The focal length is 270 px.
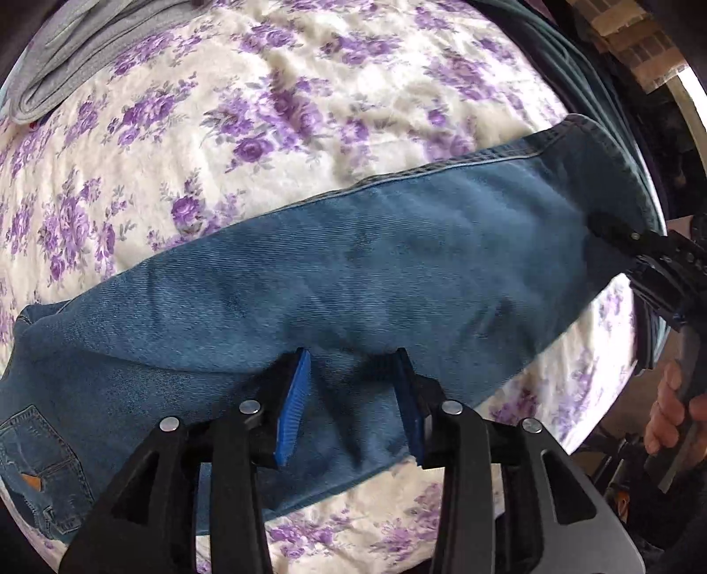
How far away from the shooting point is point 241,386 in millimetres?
110

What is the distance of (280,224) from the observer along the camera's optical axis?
4.54 inches

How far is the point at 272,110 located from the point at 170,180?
0.073m

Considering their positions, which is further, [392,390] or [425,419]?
[392,390]

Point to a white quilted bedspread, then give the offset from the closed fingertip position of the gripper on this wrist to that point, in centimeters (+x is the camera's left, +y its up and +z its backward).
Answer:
[274, 88], offset (4.9, 16.2, -0.1)

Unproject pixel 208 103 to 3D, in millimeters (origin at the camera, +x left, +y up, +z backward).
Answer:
(90, 118, -123)

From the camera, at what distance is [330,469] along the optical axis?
0.115 meters

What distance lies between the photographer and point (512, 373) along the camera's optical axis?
0.138m

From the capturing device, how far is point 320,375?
119 mm

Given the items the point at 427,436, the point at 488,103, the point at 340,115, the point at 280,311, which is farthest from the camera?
the point at 488,103

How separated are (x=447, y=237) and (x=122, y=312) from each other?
169 millimetres

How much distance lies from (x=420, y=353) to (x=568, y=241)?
0.145 m

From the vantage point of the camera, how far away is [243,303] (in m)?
0.112

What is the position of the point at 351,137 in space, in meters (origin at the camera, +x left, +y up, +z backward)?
(0.000, 0.087, -0.137)

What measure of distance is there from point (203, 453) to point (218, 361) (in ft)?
0.171

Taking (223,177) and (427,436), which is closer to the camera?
(427,436)

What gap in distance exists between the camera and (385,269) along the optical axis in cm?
12.4

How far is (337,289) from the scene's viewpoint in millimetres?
119
